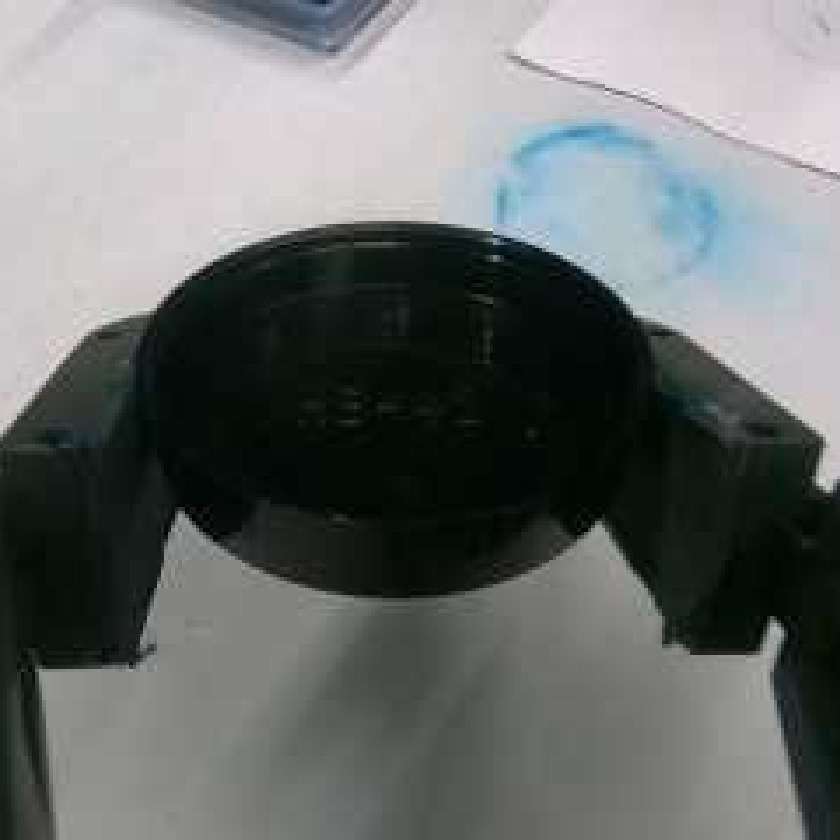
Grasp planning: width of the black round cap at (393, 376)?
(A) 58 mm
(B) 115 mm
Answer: (A)
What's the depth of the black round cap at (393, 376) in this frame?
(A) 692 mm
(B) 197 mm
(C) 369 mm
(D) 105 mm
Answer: (D)
